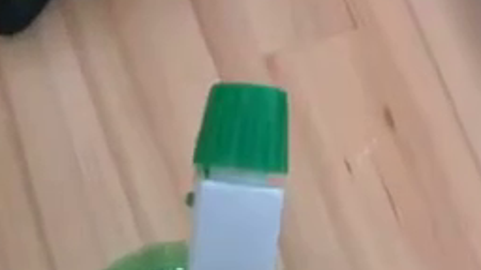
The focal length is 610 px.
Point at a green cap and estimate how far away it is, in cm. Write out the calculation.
Location: (243, 130)
Edges: (201, 125), (286, 130)
Size in the image = √((286 − 201)² + (130 − 125)²) = 85 px
Physical size ≈ 1.4 cm
Depth = focal length × physical size ÷ size in the image = 610 × 1.4 ÷ 85 = 10.0 cm
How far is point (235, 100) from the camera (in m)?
0.10
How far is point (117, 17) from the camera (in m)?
0.28
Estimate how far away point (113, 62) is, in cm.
27.2
